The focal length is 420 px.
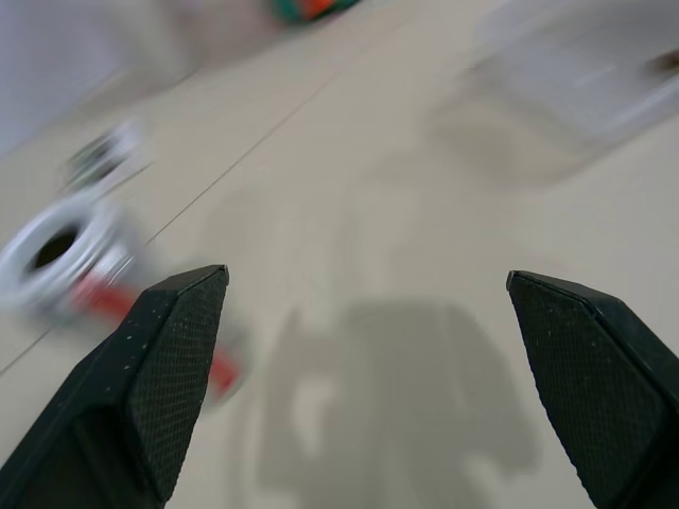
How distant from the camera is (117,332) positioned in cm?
6.7

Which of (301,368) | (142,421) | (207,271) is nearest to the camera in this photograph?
(142,421)

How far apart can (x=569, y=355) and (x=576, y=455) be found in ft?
0.06

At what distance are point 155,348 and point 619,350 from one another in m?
0.07

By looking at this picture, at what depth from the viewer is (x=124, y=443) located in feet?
0.20

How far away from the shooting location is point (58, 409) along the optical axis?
0.06 meters

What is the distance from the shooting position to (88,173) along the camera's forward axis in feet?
1.37

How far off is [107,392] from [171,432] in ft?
0.06

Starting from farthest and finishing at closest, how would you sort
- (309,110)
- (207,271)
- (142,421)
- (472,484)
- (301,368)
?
(309,110) > (301,368) > (472,484) > (207,271) > (142,421)

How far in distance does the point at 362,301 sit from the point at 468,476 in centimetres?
9.2

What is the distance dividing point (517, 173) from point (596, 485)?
0.614 feet

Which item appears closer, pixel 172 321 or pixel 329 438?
pixel 172 321

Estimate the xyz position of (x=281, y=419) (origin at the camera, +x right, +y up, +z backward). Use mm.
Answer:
(-26, -72, -184)

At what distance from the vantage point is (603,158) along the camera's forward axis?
212mm

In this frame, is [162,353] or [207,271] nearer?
[162,353]

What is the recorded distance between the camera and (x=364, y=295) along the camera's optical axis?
0.21 metres

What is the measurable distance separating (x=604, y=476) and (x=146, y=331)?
0.256ft

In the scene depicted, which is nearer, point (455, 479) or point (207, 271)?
point (207, 271)

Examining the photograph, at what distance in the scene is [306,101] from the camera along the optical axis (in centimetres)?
37.0

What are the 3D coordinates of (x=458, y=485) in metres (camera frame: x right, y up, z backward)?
(0.040, -0.078, -0.141)

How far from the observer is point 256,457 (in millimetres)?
177

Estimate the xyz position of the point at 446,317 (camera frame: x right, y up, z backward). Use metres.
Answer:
(0.047, -0.027, -0.185)

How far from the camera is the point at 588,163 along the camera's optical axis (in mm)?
214
